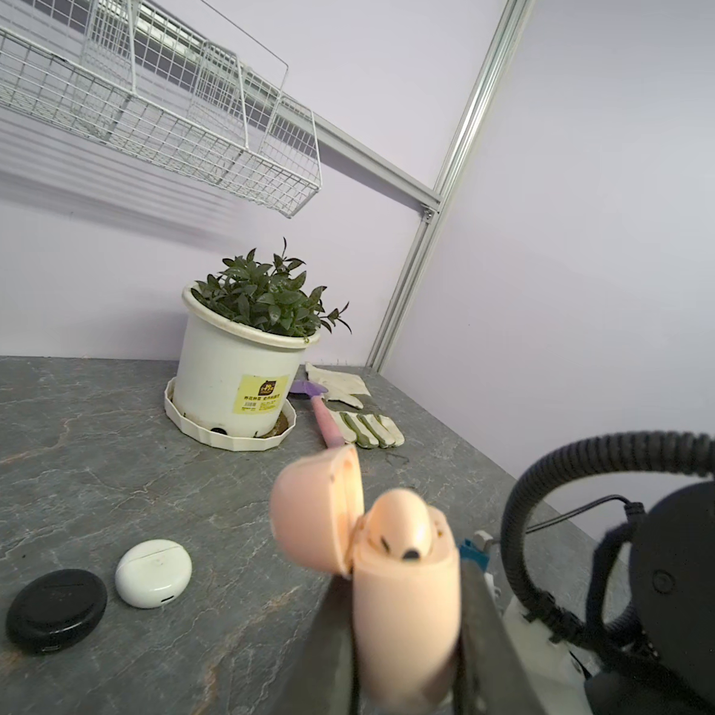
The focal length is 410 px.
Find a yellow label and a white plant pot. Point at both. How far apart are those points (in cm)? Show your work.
Yellow label: at (262, 392), depth ~ 48.8 cm
White plant pot: at (238, 364), depth ~ 46.0 cm
Gap in the image plane ~ 3.6 cm
Depth gap = 48.8 - 46.0 = 2.8 cm
Straight-line distance = sqrt(gap in the image plane**2 + depth gap**2) = sqrt(3.6**2 + 2.8**2) = 4.6 cm
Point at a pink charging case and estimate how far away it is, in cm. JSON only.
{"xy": [391, 548], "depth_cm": 7.3}
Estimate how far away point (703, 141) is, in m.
0.66
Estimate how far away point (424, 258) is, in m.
0.97
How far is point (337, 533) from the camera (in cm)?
7.6
